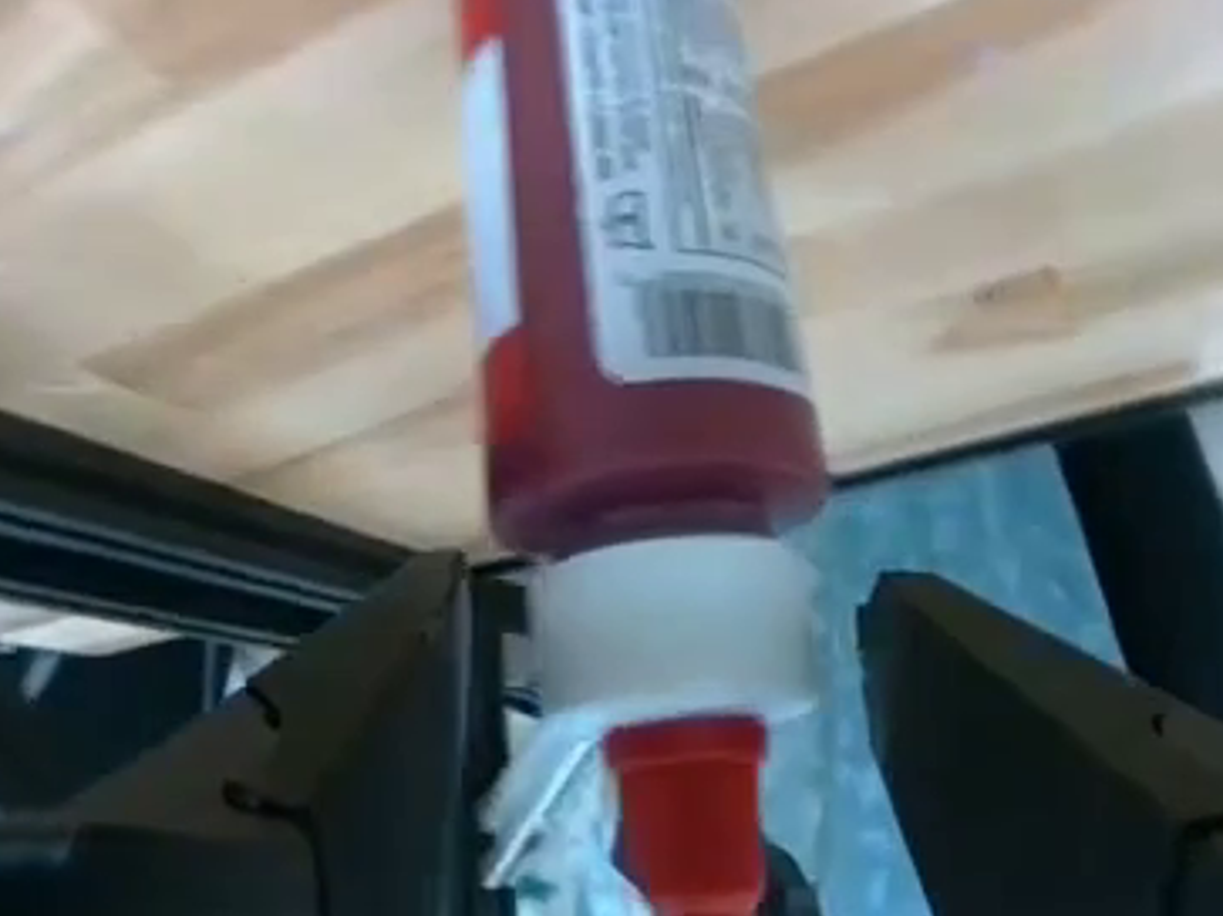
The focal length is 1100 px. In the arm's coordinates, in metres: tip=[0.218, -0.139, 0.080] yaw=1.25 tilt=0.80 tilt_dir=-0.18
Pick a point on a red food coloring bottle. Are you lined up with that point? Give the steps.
Red food coloring bottle: at (635, 203)
Going straight down, the gripper lands at: (679, 605)
Offset right in the image ≈ 0.001 m
Offset up in the image ≈ 0.019 m
Image right, in the arm's axes = (cos(yaw), sin(yaw)) = (cos(1.25), sin(1.25)) = (0.315, 0.949)
Image up, in the arm's axes = (-sin(yaw), cos(yaw)) = (-0.949, 0.315)
Move = offset right * image right + offset up * image up = 0.001 * (0.315, 0.949) + 0.019 * (-0.949, 0.315) = (-0.018, 0.007) m
New position = tip + move = (0.218, -0.139) + (-0.018, 0.007) = (0.200, -0.132) m
Length of the move = sqrt((-0.018)^2 + 0.007^2) = 0.019 m
Lined up (within 0.02 m)? 0.019 < 0.02, so yes
